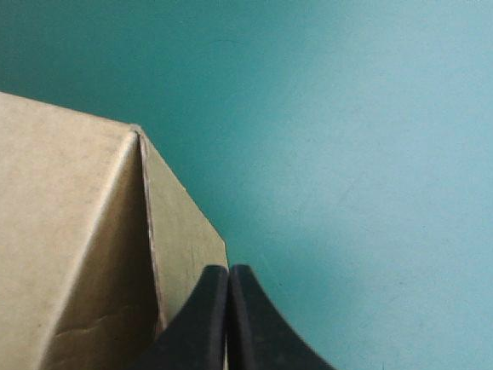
**I need the offset from my fingertips to the box at pixel [82, 245] along my own left/right, up/down and forward/back axes. Roughly is fine.**
Left: 4 centimetres, up: 2 centimetres, back: 0 centimetres.

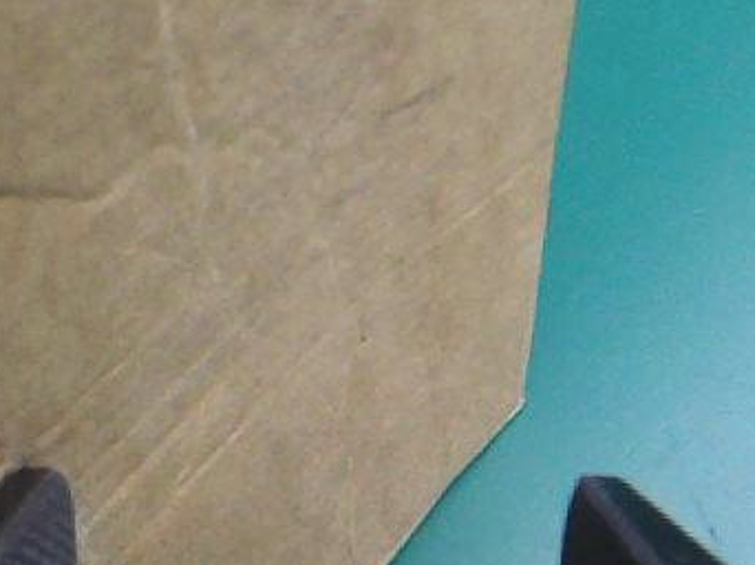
**I need the offset from my fingertips to the box at pixel [111, 115] along my own left/right, up/down and forward/back axes. Roughly is fine.**
Left: 2 centimetres, up: 5 centimetres, back: 1 centimetre.

